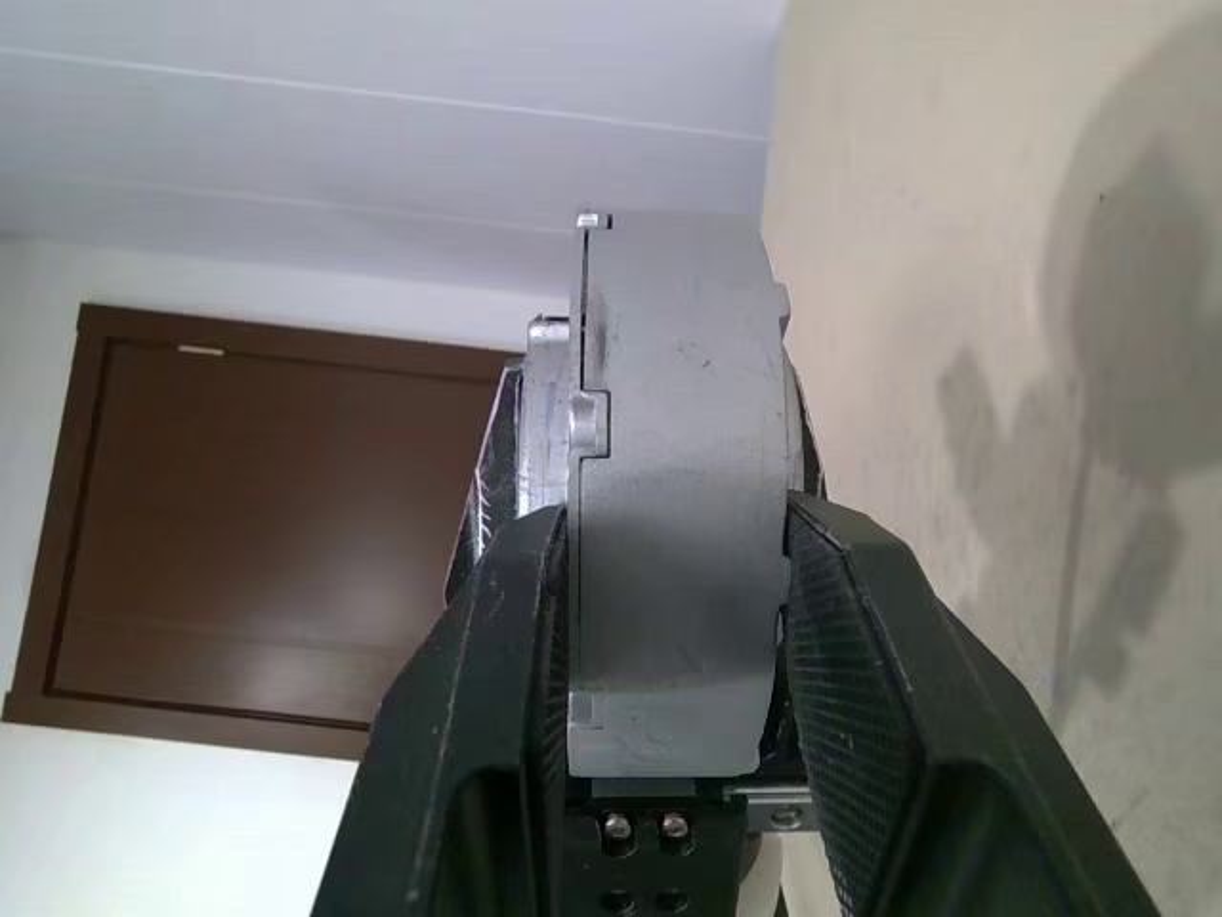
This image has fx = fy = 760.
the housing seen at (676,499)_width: 2.6 cm.
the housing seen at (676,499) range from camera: 9.0 cm.
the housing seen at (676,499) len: 8.0 cm.
